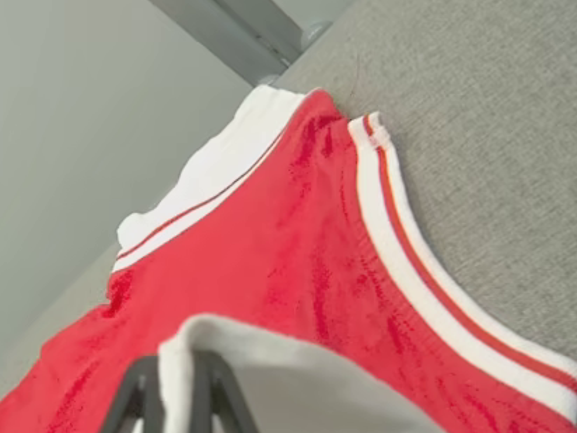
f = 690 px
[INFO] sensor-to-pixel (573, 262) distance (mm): 215
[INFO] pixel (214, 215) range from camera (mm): 365
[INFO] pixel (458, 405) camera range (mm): 204
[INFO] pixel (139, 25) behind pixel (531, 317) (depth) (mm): 465
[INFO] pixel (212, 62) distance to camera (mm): 714
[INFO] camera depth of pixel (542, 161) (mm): 245
